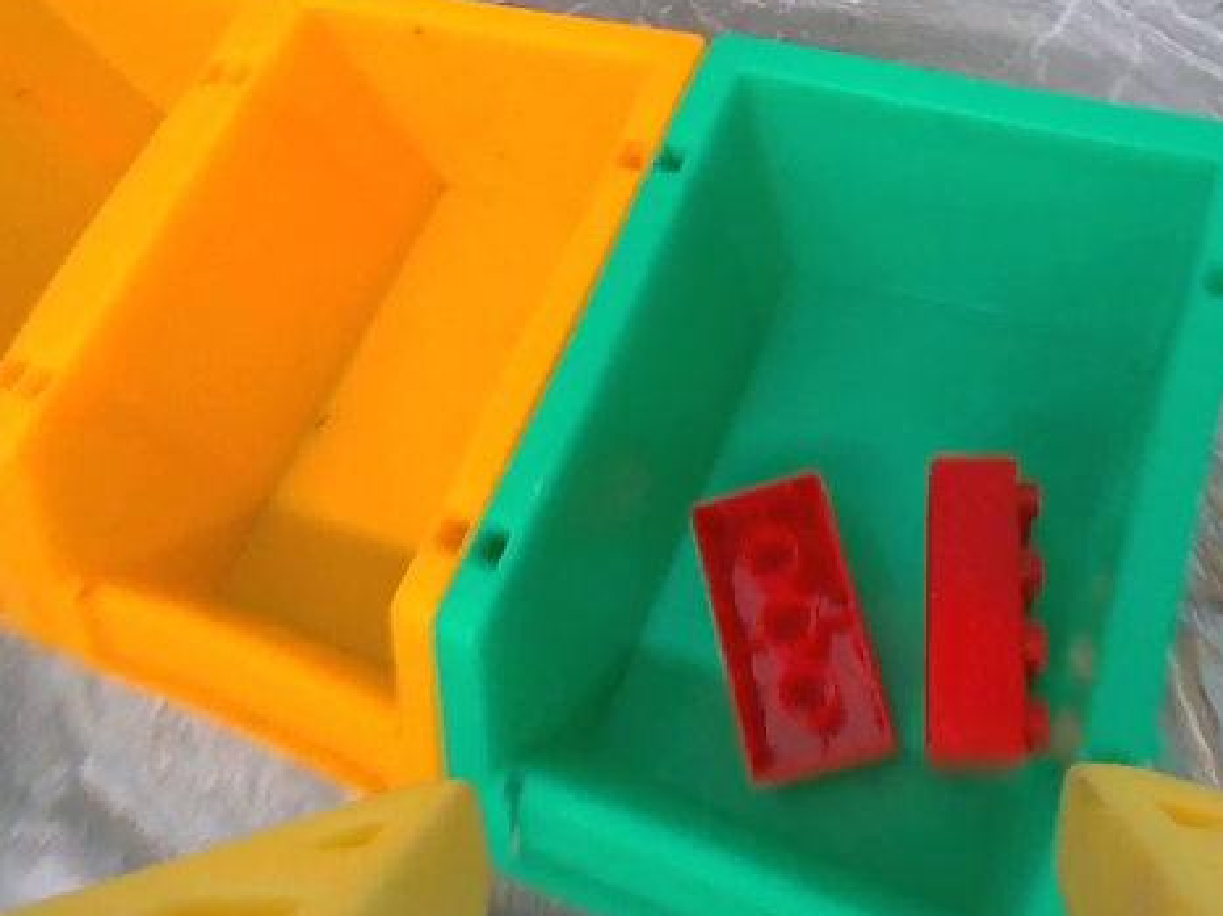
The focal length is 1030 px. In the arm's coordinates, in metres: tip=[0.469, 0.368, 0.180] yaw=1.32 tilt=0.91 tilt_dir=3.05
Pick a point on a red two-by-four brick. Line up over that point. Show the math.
Red two-by-four brick: at (804, 683)
Spot straight below the gripper: (892, 880)
Offset right in the picture ≈ -0.016 m
Offset up in the picture ≈ 0.040 m
Picture right, in the arm's axes = (cos(yaw), sin(yaw)) = (cos(1.32), sin(1.32)) = (0.248, 0.969)
Picture up, in the arm's axes = (-sin(yaw), cos(yaw)) = (-0.969, 0.248)
Move = offset right × picture right + offset up × picture up = -0.016 × (0.248, 0.969) + 0.040 × (-0.969, 0.248) = (-0.043, -0.006) m
Goal = tip + move = (0.469, 0.368) + (-0.043, -0.006) = (0.426, 0.362) m
Distance to move = √((-0.043)² + (-0.006)²) = 0.043 m
Already lined up (within 0.02 m)? 0.043 ≥ 0.02, so no
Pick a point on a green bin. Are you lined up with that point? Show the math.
Green bin: at (880, 263)
Spot straight below the gripper: (892, 880)
Offset right in the picture ≈ 0.007 m
Offset up in the picture ≈ 0.144 m
Picture right, in the arm's axes = (cos(yaw), sin(yaw)) = (cos(1.32), sin(1.32)) = (0.248, 0.969)
Picture up, in the arm's axes = (-sin(yaw), cos(yaw)) = (-0.969, 0.248)
Move = offset right × picture right + offset up × picture up = 0.007 × (0.248, 0.969) + 0.144 × (-0.969, 0.248) = (-0.138, 0.042) m
Goal = tip + move = (0.469, 0.368) + (-0.138, 0.042) = (0.331, 0.410) m
Distance to move = √((-0.138)² + 0.042²) = 0.144 m
Lined up (within 0.02 m)? 0.144 ≥ 0.02, so no
